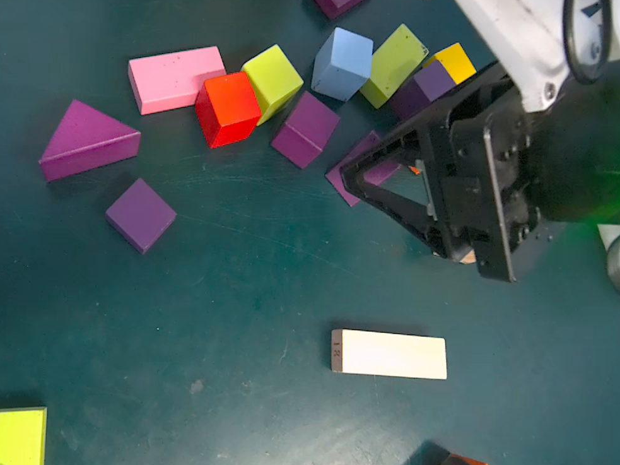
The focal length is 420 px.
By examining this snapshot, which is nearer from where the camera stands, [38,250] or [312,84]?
[38,250]

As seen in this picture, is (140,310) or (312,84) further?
(312,84)

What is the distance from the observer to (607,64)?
18.0 centimetres

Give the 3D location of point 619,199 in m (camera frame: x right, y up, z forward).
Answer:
(0.102, 0.011, 0.171)

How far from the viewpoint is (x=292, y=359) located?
26.6cm

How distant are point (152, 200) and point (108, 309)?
0.06 m

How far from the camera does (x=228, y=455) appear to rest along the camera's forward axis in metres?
0.24

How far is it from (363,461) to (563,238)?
23.9 centimetres

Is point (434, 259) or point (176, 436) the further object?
point (434, 259)

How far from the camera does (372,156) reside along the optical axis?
23.6 centimetres

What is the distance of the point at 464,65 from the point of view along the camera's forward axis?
36.1 cm

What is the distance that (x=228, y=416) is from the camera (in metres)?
0.24

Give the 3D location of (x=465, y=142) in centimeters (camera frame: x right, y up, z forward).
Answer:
(5.8, 3.3, 18.3)

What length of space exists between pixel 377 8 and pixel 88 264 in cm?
29.0

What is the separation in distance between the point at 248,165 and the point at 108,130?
94 millimetres

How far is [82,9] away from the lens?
250mm

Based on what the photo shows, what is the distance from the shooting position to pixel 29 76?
0.23 metres

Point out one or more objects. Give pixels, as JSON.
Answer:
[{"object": "purple wedge", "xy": [378, 173]}]
